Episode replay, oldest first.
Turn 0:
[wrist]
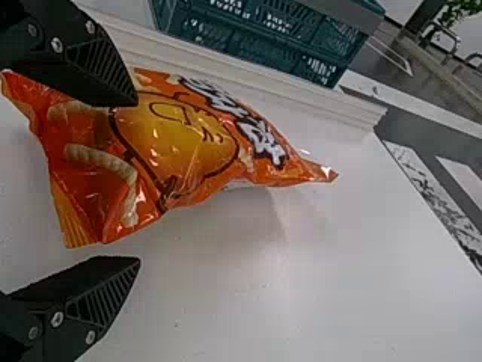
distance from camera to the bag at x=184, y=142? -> 188 millimetres.
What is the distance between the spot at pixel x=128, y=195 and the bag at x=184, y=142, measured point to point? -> 44 millimetres.
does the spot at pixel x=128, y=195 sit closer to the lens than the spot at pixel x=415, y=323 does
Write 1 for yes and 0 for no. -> 1
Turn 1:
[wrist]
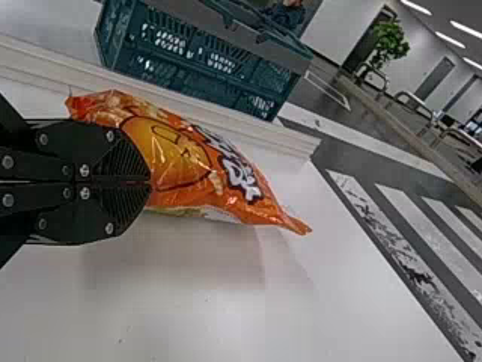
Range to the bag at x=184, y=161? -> 256 millimetres.
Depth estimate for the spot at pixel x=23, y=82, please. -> 367 millimetres.
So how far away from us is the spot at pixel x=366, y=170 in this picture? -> 3432 millimetres.
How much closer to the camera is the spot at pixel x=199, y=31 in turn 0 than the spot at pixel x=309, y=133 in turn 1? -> 3001 millimetres.
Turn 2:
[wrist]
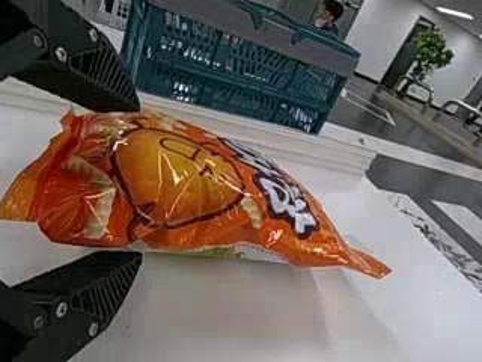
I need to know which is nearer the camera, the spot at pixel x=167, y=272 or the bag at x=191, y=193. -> The bag at x=191, y=193.
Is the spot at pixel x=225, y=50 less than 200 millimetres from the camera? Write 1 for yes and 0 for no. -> 0
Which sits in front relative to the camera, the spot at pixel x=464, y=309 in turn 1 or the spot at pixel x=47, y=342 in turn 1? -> The spot at pixel x=47, y=342 in turn 1.
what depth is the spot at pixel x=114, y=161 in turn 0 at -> 168 millimetres.
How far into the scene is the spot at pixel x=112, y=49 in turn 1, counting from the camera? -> 457 millimetres.
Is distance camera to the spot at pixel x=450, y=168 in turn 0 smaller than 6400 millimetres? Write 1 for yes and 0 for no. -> 1
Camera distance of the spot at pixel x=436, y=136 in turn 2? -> 6164 millimetres.
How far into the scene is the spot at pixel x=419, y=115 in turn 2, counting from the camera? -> 7085 millimetres.
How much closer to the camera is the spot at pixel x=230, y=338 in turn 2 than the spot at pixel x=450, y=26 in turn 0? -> 6951 millimetres.
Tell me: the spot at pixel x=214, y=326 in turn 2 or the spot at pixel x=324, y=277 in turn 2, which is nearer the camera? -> The spot at pixel x=214, y=326 in turn 2.
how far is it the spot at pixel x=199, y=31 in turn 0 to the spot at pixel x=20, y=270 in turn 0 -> 353 millimetres.
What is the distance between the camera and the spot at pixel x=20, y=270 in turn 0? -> 180 millimetres.
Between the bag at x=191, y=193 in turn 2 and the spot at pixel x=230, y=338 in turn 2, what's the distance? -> 91 millimetres.
